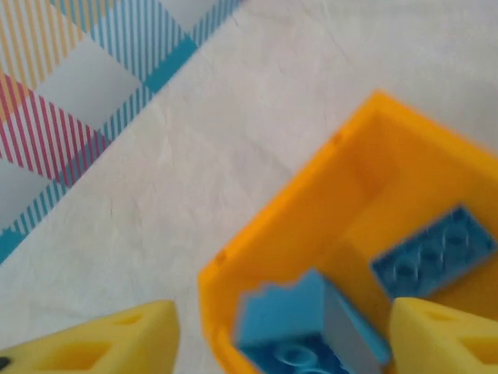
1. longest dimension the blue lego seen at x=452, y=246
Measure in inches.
2.4
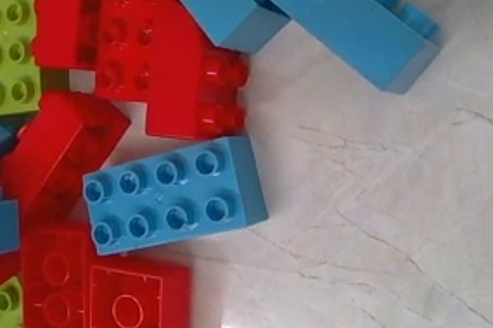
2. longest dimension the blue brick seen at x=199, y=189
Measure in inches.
2.6
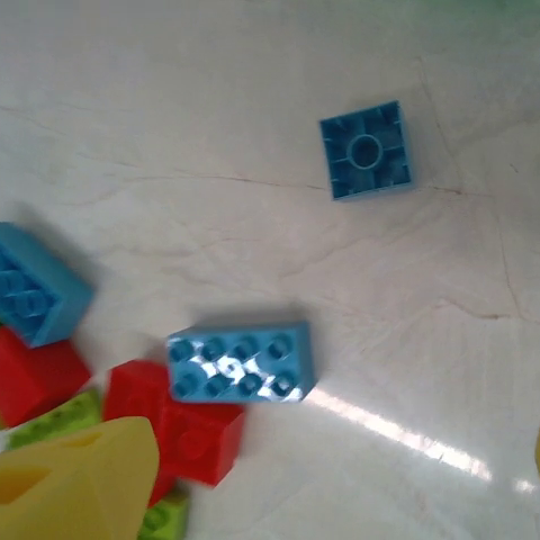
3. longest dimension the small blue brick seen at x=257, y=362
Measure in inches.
2.6
